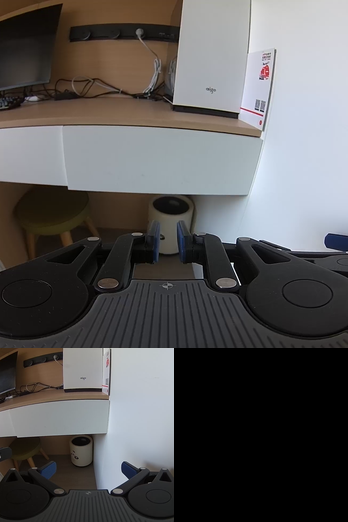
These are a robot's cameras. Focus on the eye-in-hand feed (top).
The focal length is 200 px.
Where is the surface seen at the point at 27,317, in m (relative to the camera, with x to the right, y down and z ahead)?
(-0.042, 0.041, 0.033)

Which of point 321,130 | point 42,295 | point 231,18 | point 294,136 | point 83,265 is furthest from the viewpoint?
point 231,18

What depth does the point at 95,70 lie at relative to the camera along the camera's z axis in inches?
31.03

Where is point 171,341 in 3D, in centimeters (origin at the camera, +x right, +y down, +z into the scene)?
(0.0, 4.1, 3.6)

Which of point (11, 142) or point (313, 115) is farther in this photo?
point (11, 142)

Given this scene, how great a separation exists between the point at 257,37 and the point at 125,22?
2.084 feet

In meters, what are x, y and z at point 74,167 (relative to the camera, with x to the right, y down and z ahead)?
(-0.230, -0.017, 0.416)

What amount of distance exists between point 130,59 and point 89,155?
0.623 meters

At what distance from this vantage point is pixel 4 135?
0.346 meters

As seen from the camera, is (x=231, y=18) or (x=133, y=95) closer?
(x=231, y=18)

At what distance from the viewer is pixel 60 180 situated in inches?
16.73

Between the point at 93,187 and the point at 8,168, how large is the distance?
25.7 cm

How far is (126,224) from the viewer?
116.9 cm

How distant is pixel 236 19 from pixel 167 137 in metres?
0.423

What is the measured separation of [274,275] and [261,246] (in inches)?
0.99

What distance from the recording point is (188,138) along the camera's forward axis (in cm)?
42.4

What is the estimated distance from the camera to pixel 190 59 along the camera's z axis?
47.0 cm

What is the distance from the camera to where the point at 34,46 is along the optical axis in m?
0.583

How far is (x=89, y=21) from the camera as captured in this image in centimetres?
66.6

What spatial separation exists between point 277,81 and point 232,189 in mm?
295

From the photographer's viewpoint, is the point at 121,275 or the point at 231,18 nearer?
the point at 121,275

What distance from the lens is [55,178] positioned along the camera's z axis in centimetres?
42.0

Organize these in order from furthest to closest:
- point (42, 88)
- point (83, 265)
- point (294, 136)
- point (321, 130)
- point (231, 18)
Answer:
point (42, 88), point (231, 18), point (294, 136), point (321, 130), point (83, 265)
